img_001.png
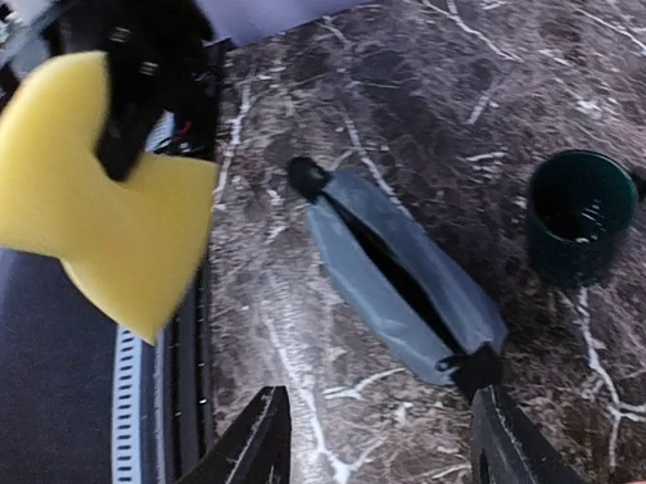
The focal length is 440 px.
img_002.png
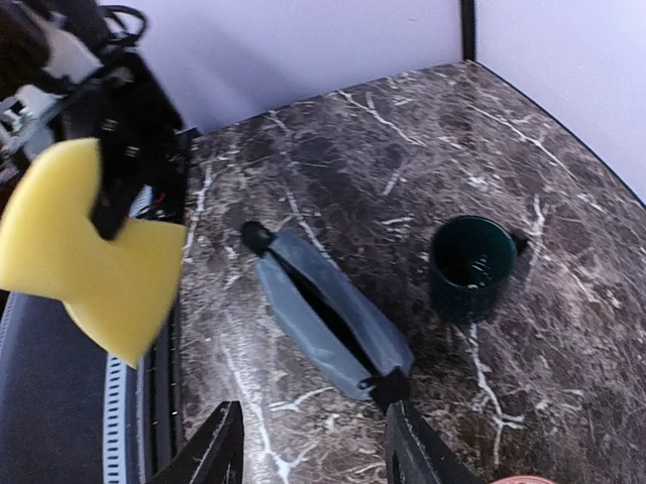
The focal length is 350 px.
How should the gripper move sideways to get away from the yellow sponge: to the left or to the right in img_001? right
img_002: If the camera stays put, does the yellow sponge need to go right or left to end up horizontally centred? right
